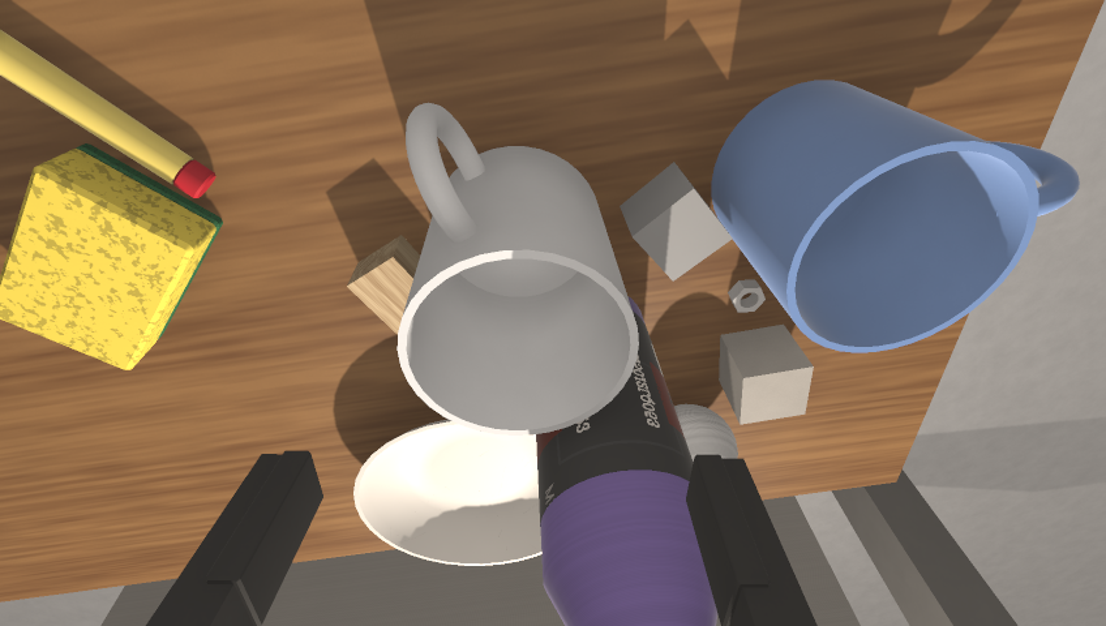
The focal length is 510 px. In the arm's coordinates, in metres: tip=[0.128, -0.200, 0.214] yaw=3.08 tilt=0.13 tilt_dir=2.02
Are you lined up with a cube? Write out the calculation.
Cube: pixel (673, 223)
Going straight down, the gripper lands at: (509, 208)
Gap right in the picture ≈ 0.073 m
Gap up in the picture ≈ 0.004 m
Picture right, in the arm's axes = (cos(yaw), sin(yaw)) = (cos(3.08), sin(3.08)) = (-0.998, 0.062)
Picture up, in the arm's axes = (-sin(yaw), cos(yaw)) = (-0.062, -0.998)
Move = gap right × picture right + gap up × picture up = 0.073 × (-0.998, 0.062) + 0.004 × (-0.062, -0.998) = (-0.073, 0.001) m
Target = tip + move = (0.128, -0.200) + (-0.073, 0.001) = (0.055, -0.199) m
Distance to move = √((-0.073)² + 0.001²) = 0.073 m
Lined up (within 0.02 m)? 0.073 ≥ 0.02, so no
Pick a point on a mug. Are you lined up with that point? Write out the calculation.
Mug: pixel (515, 312)
Going straight down, the gripper lands at: (509, 208)
Gap right in the picture ≈ 0.002 m
Gap up in the picture ≈ -0.052 m
Picture right, in the arm's axes = (cos(yaw), sin(yaw)) = (cos(3.08), sin(3.08)) = (-0.998, 0.062)
Picture up, in the arm's axes = (-sin(yaw), cos(yaw)) = (-0.062, -0.998)
Move = gap right × picture right + gap up × picture up = 0.002 × (-0.998, 0.062) + (-0.052) × (-0.062, -0.998) = (0.001, 0.052) m
Target = tip + move = (0.128, -0.200) + (0.001, 0.052) = (0.129, -0.148) m
Distance to move = √(0.001² + 0.052²) = 0.052 m
Lined up (within 0.02 m)? 0.052 ≥ 0.02, so no
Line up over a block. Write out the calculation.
Block: pixel (764, 374)
Going straight down, the gripper lands at: (509, 208)
Gap right in the picture ≈ 0.135 m
Gap up in the picture ≈ -0.083 m
Picture right, in the arm's axes = (cos(yaw), sin(yaw)) = (cos(3.08), sin(3.08)) = (-0.998, 0.062)
Picture up, in the arm's axes = (-sin(yaw), cos(yaw)) = (-0.062, -0.998)
Move = gap right × picture right + gap up × picture up = 0.135 × (-0.998, 0.062) + (-0.083) × (-0.062, -0.998) = (-0.130, 0.091) m
Target = tip + move = (0.128, -0.200) + (-0.130, 0.091) = (-0.002, -0.109) m
Distance to move = √((-0.130)² + 0.091²) = 0.159 m
Lined up already (within 0.02 m)? 0.159 ≥ 0.02, so no
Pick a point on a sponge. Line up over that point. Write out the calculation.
Sponge: pixel (102, 256)
Going straight down, the gripper lands at: (509, 208)
Gap right in the picture ≈ -0.173 m
Gap up in the picture ≈ -0.009 m
Picture right, in the arm's axes = (cos(yaw), sin(yaw)) = (cos(3.08), sin(3.08)) = (-0.998, 0.062)
Picture up, in the arm's axes = (-sin(yaw), cos(yaw)) = (-0.062, -0.998)
Move = gap right × picture right + gap up × picture up = -0.173 × (-0.998, 0.062) + (-0.009) × (-0.062, -0.998) = (0.173, -0.002) m
Target = tip + move = (0.128, -0.200) + (0.173, -0.002) = (0.301, -0.202) m
Distance to move = √(0.173² + (-0.002)²) = 0.173 m
Lined up already (within 0.02 m)? 0.173 ≥ 0.02, so no
